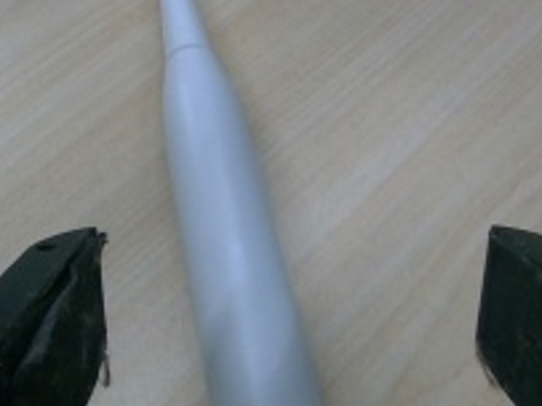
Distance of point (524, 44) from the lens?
Approximately 0.192 m
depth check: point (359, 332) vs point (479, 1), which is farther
Point (479, 1)
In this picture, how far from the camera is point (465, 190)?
Approximately 0.167 m
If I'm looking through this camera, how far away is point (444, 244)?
Approximately 0.160 m
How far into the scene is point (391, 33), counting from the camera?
Approximately 0.197 m
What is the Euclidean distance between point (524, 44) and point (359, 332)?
Approximately 0.112 m
